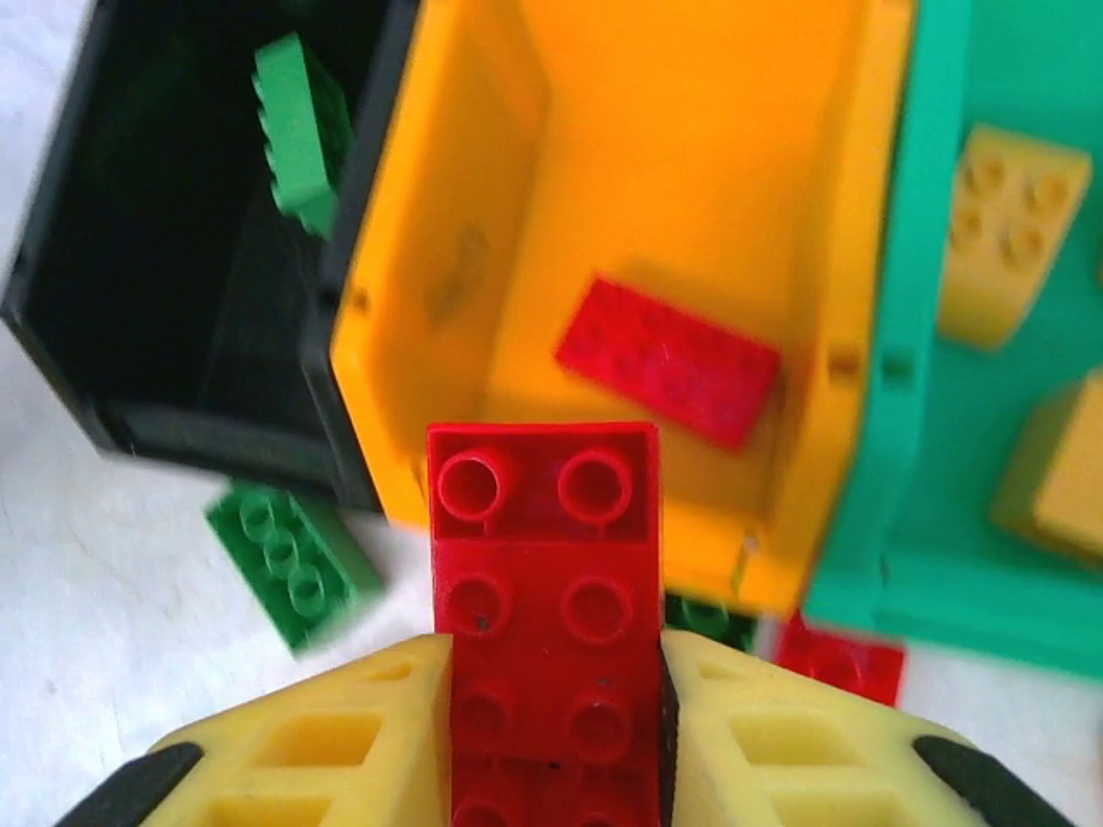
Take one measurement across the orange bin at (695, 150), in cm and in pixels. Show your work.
Actual size ≈ 12.2 cm
Opposite edges: (358, 240), (871, 310)
Size in pixels = √((871 − 358)² + (310 − 240)²) = 518 px
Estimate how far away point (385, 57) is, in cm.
18.2
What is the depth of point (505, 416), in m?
0.235
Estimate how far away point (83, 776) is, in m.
0.261
